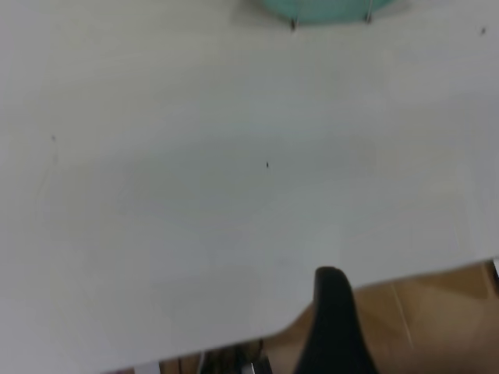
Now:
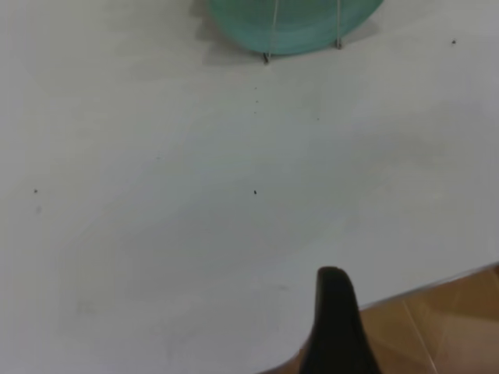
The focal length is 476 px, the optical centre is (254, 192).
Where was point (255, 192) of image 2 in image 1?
[267, 164]
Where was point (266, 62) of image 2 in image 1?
[293, 29]
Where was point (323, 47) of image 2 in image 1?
[353, 18]
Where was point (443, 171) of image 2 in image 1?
[452, 163]
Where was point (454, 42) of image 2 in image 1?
[483, 31]
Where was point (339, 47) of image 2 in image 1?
[369, 20]
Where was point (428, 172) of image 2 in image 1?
[437, 162]
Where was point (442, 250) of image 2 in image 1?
[439, 239]
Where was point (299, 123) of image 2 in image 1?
[318, 97]
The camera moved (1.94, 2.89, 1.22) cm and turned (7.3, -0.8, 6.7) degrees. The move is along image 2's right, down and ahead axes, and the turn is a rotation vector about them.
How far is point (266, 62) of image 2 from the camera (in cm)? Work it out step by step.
Match in image 1: (293, 29)
Lens distortion: small
Corrected for the turn = (293, 29) rotated by (-7.3, 0.8, -6.7) degrees = (283, 90)
Disparity in y = 90 − 62 = 28 px
Pixels from centre = 90 − 192 = -102 px
Depth = (focal length × move down − pixels from centre × move ahead) ÷ disparity = (476 × 2.89 − (-102) × 1.22) ÷ 28 = (1375.64 − (-124.44)) ÷ 28 = 1500.08 ÷ 28 = 53.6 cm
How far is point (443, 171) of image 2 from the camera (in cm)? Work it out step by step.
Match in image 1: (452, 163)
Lens distortion: small
Corrected for the turn = (452, 163) rotated by (-7.3, 0.8, -6.7) degrees = (458, 200)
Disparity in y = 200 − 171 = 29 px
Pixels from centre = 200 − 192 = 8 px
Depth = (focal length × move down − pixels from centre × move ahead) ÷ disparity = (476 × 2.89 − 8 × 1.22) ÷ 29 = (1375.64 − 9.76) ÷ 29 = 1365.88 ÷ 29 = 47.1 cm
